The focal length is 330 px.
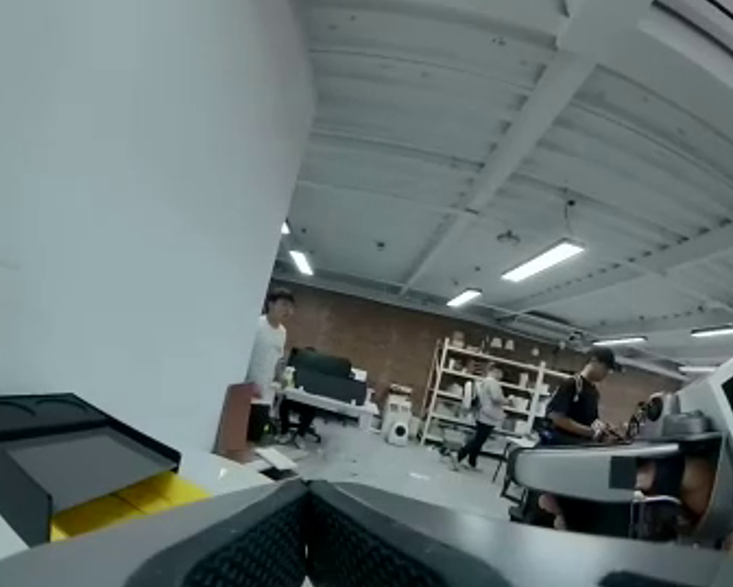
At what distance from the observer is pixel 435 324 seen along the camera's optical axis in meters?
4.968

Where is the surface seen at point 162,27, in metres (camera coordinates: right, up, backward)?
(-0.415, 0.610, -0.531)

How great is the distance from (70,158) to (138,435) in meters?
0.487

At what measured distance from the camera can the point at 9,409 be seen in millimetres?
256

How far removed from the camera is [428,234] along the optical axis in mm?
3919

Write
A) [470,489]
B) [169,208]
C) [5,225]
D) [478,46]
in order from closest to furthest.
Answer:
[5,225]
[169,208]
[478,46]
[470,489]

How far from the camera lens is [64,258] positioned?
17.04 inches

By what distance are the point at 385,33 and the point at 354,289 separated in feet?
12.131

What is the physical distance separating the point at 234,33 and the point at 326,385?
3.359 m

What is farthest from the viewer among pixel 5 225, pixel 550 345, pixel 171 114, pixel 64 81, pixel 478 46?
pixel 550 345

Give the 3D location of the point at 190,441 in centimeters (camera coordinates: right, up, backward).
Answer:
(-69.7, -60.6, -111.8)

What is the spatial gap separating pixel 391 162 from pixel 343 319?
276.8 cm

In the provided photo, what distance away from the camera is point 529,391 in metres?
5.006

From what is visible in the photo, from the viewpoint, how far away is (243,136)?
1.089 m

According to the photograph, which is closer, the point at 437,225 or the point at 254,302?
the point at 254,302

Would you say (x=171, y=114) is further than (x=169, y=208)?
No

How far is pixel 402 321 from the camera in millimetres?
4961

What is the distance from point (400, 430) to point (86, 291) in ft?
16.990

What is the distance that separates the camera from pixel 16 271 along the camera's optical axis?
1.096ft

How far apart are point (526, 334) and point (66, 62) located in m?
5.687

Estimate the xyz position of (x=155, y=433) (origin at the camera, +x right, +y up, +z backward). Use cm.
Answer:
(-65.3, -44.3, -83.8)

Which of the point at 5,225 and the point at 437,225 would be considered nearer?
the point at 5,225

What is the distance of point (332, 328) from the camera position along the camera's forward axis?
193.49 inches
